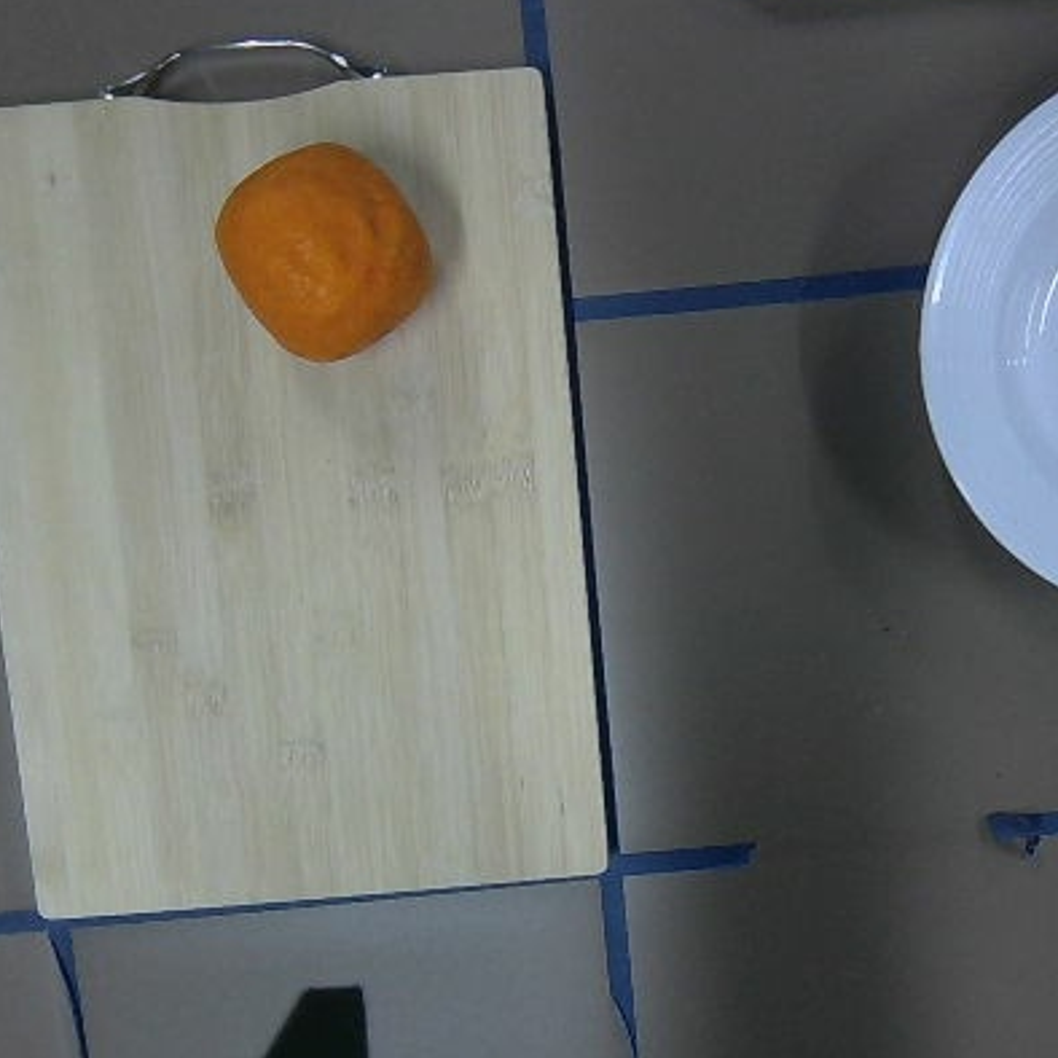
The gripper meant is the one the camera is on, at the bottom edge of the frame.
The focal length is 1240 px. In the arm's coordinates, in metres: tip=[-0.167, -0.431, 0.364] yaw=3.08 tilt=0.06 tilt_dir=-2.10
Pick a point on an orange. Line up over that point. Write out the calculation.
Orange: at (320, 251)
Where the gripper would land: (652, 653)
Gap right in the image: about -0.114 m
Gap up in the image: about 0.153 m
Image right, in the arm's axes = (cos(yaw), sin(yaw)) = (cos(3.08), sin(3.08)) = (-0.998, 0.062)
Image up, in the arm's axes = (-sin(yaw), cos(yaw)) = (-0.062, -0.998)
Move = gap right * image right + gap up * image up = -0.114 * (-0.998, 0.062) + 0.153 * (-0.062, -0.998) = (0.104, -0.160) m
New position = tip + move = (-0.167, -0.431) + (0.104, -0.160) = (-0.063, -0.591) m
Length of the move = sqrt(0.104^2 + (-0.160)^2) = 0.191 m
Lined up before moving (within 0.02 m)? 0.191 >= 0.02, so no
